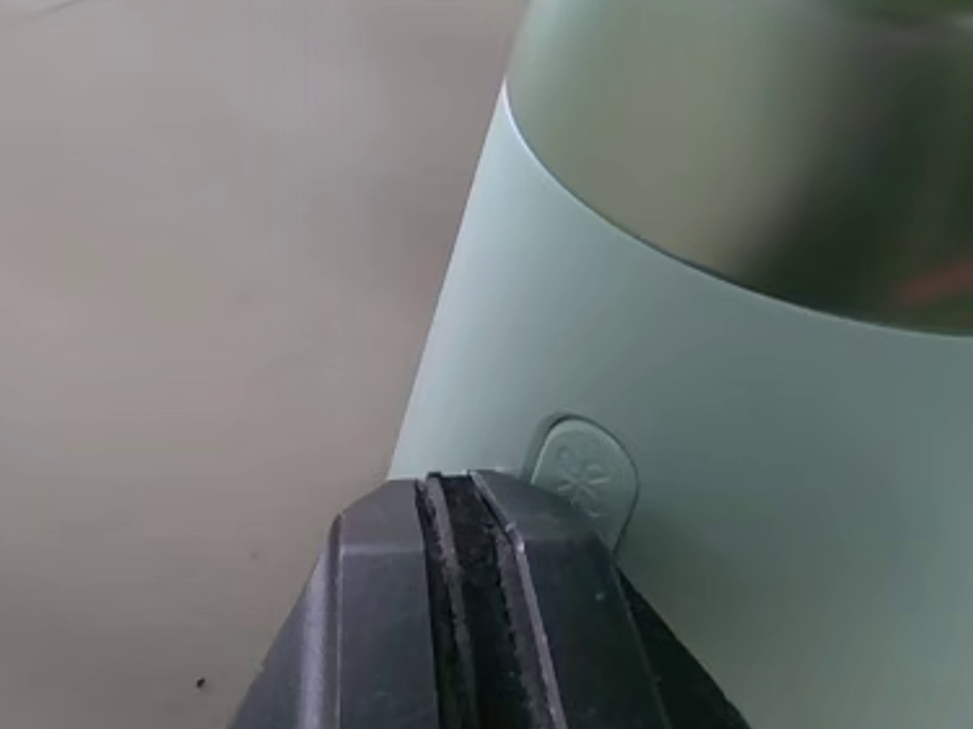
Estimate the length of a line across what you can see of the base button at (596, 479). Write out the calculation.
Physical size ≈ 1.0 cm
Edge pixels: (545, 437), (633, 510)
Size in the image = √((633 - 545)² + (510 - 437)²) = 114 px
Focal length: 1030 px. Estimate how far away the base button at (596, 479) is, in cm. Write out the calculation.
Depth = focal length · physical size / size in the image = 1030 · 1.0 / 114 = 9.0 cm
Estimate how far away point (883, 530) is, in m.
0.09
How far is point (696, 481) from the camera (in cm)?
8.9
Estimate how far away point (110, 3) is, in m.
0.27
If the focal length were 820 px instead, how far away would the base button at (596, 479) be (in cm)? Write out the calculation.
Depth = focal length · physical size / size in the image = 820 · 1.0 / 114 = 7.2 cm
